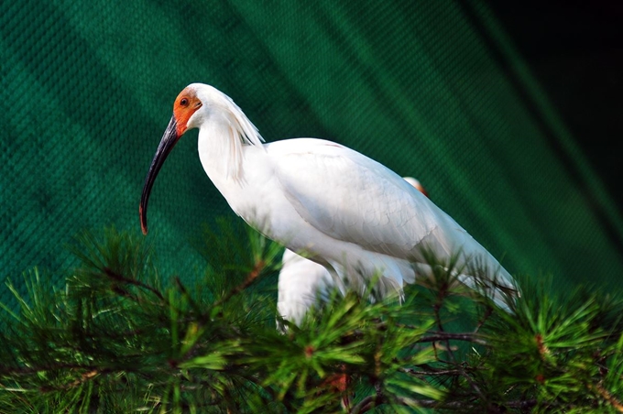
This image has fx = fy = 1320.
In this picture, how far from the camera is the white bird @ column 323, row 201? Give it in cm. Roughly 186.1 cm.
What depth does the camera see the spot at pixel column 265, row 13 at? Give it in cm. Roughly 248.1 cm.
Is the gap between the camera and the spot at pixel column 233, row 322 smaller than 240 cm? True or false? True.
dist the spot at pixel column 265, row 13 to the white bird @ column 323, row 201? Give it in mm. Roughly 723 mm.
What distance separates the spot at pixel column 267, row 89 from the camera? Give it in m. Roughly 2.449 m.
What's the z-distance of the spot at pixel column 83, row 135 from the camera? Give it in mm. Roughly 2051 mm.
